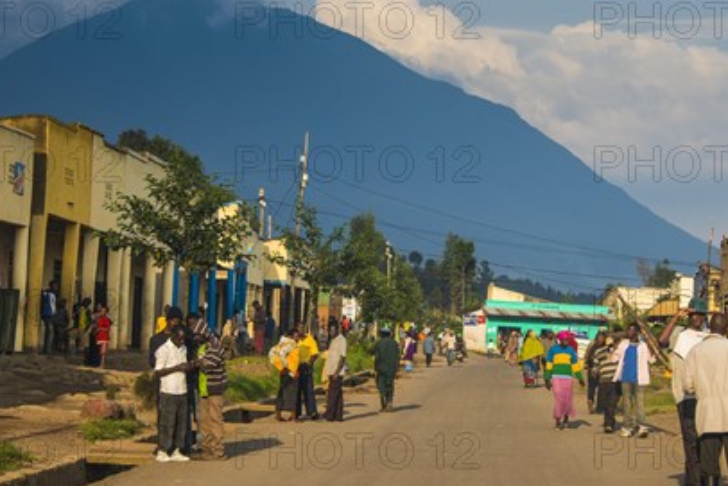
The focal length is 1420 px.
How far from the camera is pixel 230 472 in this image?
16.3 m

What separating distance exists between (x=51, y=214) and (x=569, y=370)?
681 inches

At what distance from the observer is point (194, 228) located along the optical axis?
33.0 m

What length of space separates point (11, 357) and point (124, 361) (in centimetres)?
684

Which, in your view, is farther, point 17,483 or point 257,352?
point 257,352

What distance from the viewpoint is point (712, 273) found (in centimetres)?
5167

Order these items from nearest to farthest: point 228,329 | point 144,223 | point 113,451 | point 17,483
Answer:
point 17,483, point 113,451, point 144,223, point 228,329

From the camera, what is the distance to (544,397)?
3749 cm

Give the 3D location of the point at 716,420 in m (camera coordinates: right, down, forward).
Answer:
(3.27, 1.65, 13.12)

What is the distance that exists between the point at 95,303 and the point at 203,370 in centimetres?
2499

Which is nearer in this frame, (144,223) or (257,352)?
(144,223)

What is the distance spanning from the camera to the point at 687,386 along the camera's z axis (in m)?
14.0

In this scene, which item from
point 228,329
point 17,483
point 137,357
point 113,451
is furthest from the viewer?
point 228,329

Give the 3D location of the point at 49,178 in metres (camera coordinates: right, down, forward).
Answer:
(-8.08, -1.66, 36.73)

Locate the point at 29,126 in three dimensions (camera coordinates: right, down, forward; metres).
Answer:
(-8.49, -2.96, 36.34)

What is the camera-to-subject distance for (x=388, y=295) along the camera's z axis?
229 feet

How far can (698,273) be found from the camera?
52.2 meters

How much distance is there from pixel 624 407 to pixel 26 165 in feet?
58.8

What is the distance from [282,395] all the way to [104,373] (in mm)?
7786

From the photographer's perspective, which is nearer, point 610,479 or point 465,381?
point 610,479

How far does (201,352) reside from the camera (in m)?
17.9

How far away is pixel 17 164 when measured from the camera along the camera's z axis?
34.4 m

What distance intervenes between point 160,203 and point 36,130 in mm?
4771
